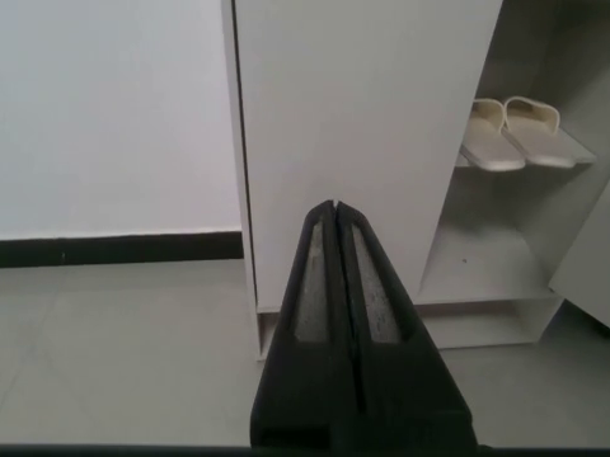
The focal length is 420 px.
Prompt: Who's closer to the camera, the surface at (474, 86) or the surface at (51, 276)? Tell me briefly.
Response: Closer: the surface at (474, 86)

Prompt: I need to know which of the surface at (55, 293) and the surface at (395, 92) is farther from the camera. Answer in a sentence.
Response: It's the surface at (55, 293).

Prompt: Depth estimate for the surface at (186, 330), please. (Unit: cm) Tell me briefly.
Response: Maybe 79.7 cm.

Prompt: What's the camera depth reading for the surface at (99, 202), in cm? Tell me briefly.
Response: 82.6 cm, roughly.

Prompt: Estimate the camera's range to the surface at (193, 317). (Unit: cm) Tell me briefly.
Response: About 82.0 cm.

